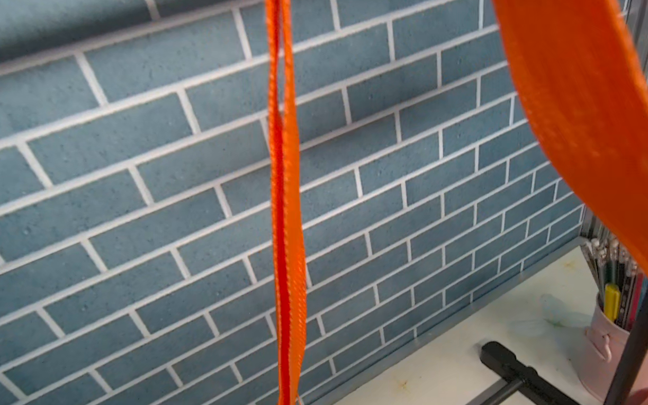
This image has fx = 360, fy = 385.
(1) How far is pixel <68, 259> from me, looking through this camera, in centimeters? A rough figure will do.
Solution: About 31 centimeters.
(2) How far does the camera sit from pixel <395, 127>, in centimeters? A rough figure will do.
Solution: It's roughly 43 centimeters from the lens.
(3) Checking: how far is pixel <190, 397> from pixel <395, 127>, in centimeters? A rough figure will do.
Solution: The distance is about 39 centimeters.
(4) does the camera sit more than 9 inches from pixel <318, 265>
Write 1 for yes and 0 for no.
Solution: 1
